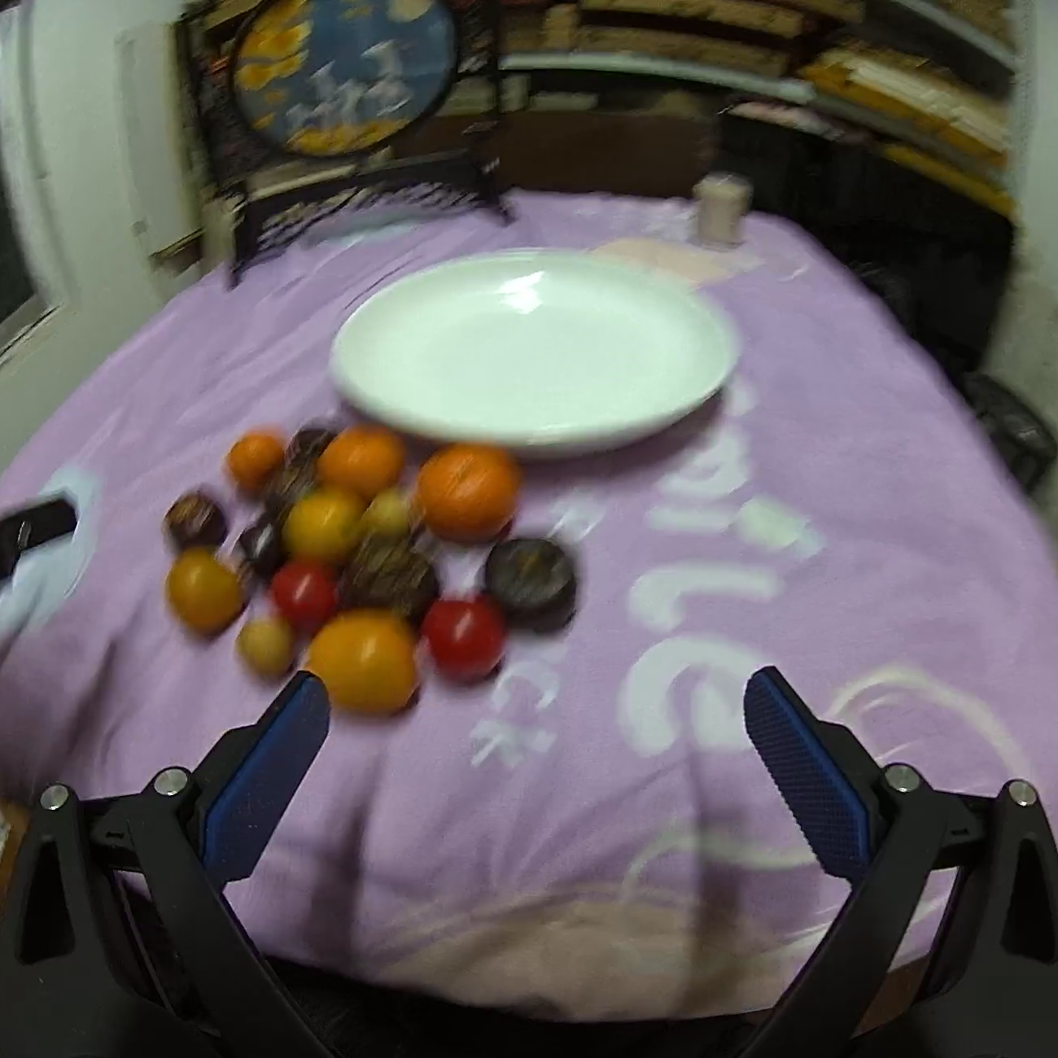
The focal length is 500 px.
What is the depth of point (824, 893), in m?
0.11
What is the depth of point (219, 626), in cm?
18.4
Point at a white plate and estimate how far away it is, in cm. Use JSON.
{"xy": [526, 351], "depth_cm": 32.3}
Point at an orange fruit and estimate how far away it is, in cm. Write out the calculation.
Location: (466, 490)
Opposite edges: (416, 485), (517, 501)
Apparent size = sqrt((517 - 416)**2 + (501 - 485)**2) = 102 px
Actual size ~ 4.5 cm
Depth = focal length * actual size / apparent size = 500 * 4.5 / 102 = 22.1 cm
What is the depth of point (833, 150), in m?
1.81
